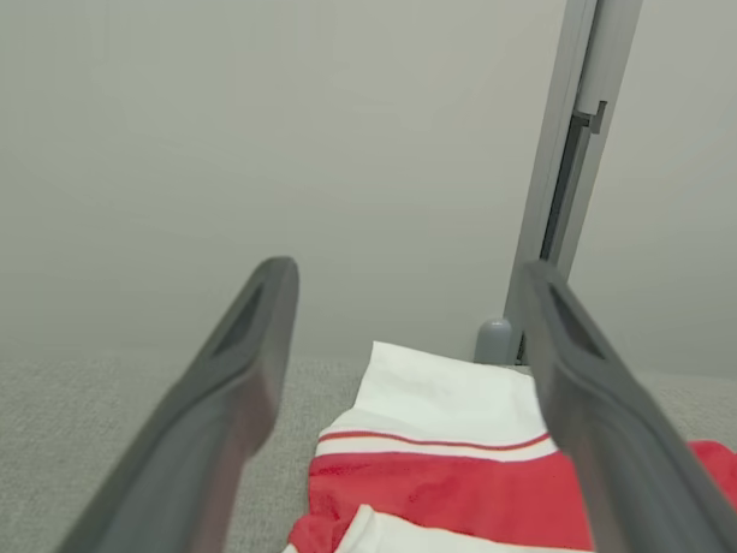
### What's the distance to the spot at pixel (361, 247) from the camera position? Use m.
The spot at pixel (361, 247) sits 0.638 metres from the camera.

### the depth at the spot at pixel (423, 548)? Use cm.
The distance between the lens and the spot at pixel (423, 548) is 24.1 centimetres.

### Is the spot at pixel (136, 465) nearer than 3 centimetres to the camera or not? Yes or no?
no

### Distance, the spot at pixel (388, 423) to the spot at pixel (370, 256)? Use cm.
Between the spot at pixel (388, 423) and the spot at pixel (370, 256), the distance is 33.8 centimetres.

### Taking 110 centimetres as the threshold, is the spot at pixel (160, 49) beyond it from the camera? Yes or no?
no

